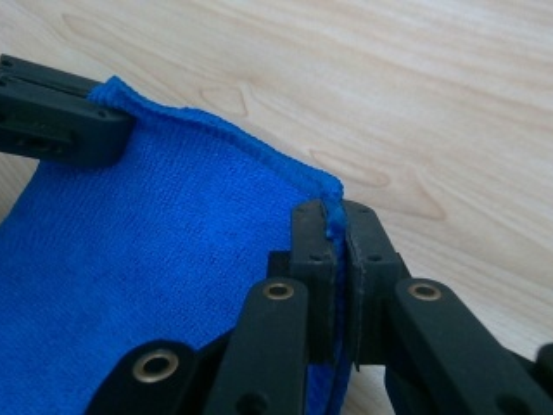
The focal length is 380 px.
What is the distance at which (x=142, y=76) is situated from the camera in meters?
0.203

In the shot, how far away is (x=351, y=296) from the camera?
7.8 centimetres

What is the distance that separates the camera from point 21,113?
115 millimetres

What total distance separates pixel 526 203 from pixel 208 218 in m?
0.118

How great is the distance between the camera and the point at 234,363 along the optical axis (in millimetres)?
53

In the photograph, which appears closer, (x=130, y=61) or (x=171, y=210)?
(x=171, y=210)

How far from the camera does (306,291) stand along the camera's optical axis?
0.069 m

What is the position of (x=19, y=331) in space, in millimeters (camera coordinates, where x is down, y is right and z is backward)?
(42, -87, -132)

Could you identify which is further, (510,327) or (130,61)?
(130,61)

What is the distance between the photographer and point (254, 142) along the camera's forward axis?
13.0cm

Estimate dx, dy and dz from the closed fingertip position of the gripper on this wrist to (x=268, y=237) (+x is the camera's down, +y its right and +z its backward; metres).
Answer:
(0.003, -0.018, -0.009)

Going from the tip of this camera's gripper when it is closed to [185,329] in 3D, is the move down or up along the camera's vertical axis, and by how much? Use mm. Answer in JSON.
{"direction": "down", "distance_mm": 33}

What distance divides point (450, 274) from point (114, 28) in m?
0.226

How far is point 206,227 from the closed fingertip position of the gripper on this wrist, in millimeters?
45

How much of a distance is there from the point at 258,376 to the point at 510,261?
0.115 meters

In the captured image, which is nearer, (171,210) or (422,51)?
(171,210)

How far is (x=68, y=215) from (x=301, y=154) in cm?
9.4

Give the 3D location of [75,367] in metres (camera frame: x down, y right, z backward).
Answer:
(0.051, -0.064, -0.122)

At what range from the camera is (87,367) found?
121 millimetres

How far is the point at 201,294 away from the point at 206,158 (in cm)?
4.8

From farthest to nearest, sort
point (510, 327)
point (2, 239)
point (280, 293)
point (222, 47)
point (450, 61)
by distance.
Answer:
point (222, 47) > point (450, 61) > point (2, 239) > point (510, 327) > point (280, 293)

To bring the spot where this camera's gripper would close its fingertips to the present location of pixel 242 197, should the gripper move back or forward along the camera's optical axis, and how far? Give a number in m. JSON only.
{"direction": "forward", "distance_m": 0.018}

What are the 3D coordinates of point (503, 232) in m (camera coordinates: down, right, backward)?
(0.009, 0.083, -0.132)

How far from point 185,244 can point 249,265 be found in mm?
28

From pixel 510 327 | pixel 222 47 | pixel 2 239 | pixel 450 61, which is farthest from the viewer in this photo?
pixel 222 47

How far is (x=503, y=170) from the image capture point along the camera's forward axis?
144 millimetres

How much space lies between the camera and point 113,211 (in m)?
0.144
